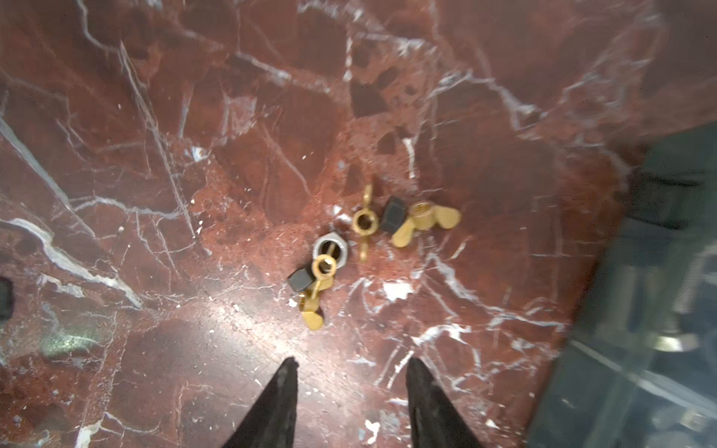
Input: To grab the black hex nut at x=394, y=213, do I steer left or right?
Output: right
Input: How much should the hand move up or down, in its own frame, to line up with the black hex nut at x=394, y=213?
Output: 21mm up
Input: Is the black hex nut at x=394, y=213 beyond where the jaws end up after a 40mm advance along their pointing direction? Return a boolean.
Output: True
